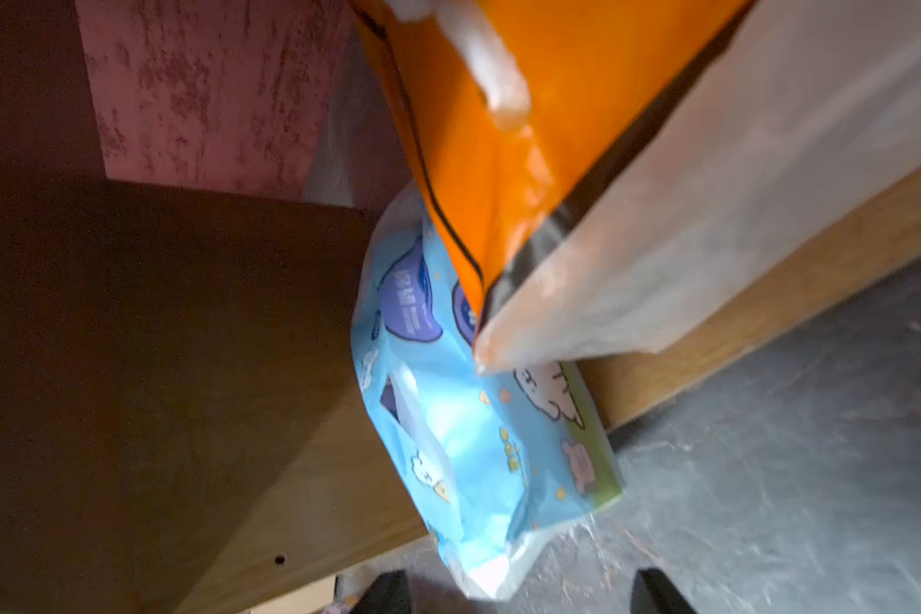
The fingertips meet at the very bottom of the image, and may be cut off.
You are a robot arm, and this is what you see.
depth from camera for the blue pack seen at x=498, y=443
5.7 inches
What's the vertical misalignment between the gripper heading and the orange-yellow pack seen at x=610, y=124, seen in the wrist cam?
up by 3.5 inches
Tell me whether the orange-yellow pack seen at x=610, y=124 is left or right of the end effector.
right
